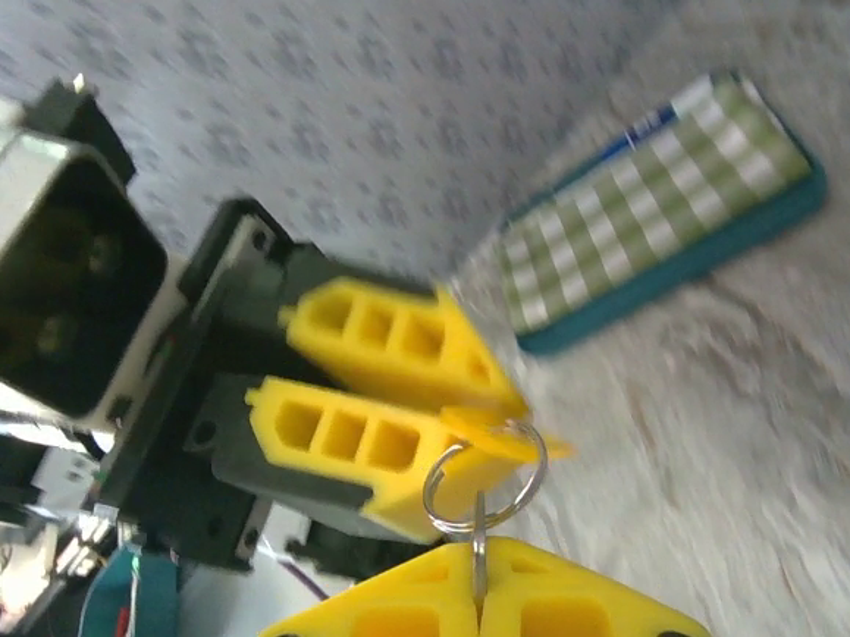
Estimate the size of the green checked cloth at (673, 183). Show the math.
Physical size ≈ 30.0 cm
Edge pixels: (505, 290), (776, 119)
Apparent size = √((776 − 505)² + (290 − 119)²) = 320 px
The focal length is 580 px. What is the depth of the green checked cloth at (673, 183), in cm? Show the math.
Depth = focal length × physical size ÷ apparent size = 580 × 30.0 ÷ 320 = 54.4 cm
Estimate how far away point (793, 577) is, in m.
0.362
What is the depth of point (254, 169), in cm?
62.2
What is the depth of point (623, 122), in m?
0.662
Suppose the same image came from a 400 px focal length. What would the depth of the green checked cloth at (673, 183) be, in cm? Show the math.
Depth = focal length × physical size ÷ apparent size = 400 × 30.0 ÷ 320 = 37.5 cm
